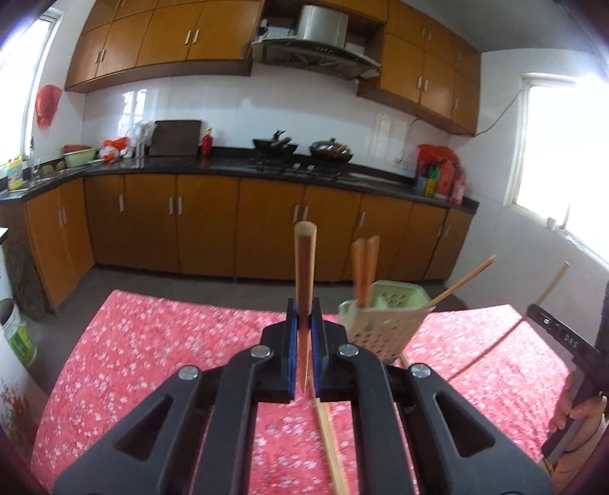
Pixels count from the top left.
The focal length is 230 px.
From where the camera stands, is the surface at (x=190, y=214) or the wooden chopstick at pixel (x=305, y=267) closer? the wooden chopstick at pixel (x=305, y=267)
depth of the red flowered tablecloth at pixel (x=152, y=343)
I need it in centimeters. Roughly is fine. about 31 cm
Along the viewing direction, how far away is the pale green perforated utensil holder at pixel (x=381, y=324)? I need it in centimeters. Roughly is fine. about 30 cm
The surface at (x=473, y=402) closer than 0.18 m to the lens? nope
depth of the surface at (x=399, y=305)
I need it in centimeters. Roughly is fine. about 35 cm
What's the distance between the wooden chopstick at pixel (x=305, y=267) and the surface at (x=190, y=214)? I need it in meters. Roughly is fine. about 1.36 m
